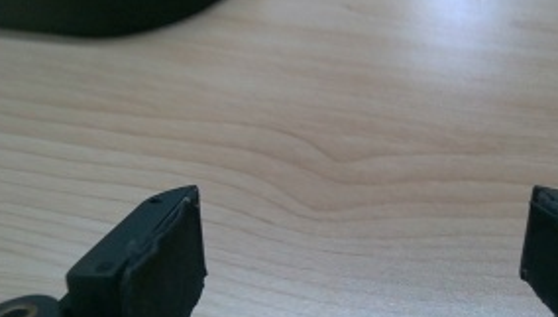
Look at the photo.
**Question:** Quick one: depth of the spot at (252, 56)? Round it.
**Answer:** The spot at (252, 56) lies at roughly 23 cm from the camera.

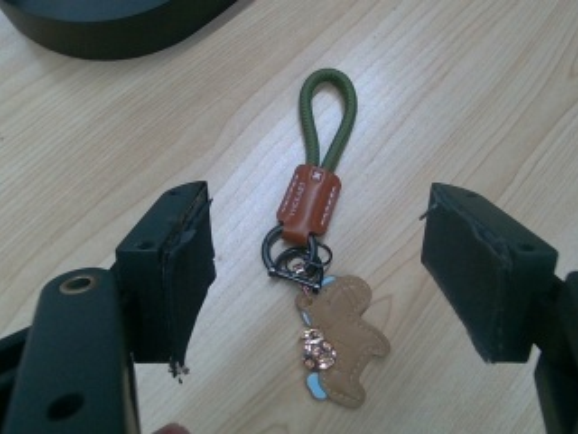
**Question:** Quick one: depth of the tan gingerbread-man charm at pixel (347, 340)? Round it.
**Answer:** The tan gingerbread-man charm at pixel (347, 340) lies at roughly 18 cm from the camera.

